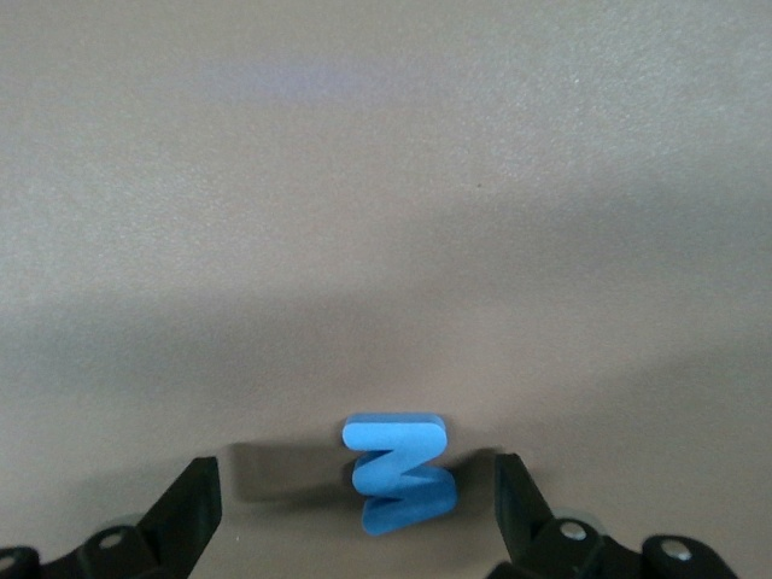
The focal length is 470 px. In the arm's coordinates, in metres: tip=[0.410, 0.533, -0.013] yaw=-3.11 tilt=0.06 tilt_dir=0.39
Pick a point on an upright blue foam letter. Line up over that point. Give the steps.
Upright blue foam letter: at (398, 474)
Where the gripper would land: (357, 461)
Gap right in the picture ≈ 0.015 m
Gap up in the picture ≈ 0.006 m, ignoring height (the point only appears below the landing spot because of the viewpoint)
Picture right, in the arm's axes = (cos(yaw), sin(yaw)) = (cos(-3.11), sin(-3.11)) = (-1.000, -0.032)
Picture up, in the arm's axes = (-sin(yaw), cos(yaw)) = (0.032, -1.000)
Move = gap right × picture right + gap up × picture up = 0.015 × (-1.000, -0.032) + 0.006 × (0.032, -1.000) = (-0.015, -0.006) m
Goal = tip + move = (0.410, 0.533) + (-0.015, -0.006) = (0.395, 0.527) m
Length of the move = √((-0.015)² + (-0.006)²) = 0.016 m
Already lined up (within 0.02 m)? 0.016 < 0.02, so yes
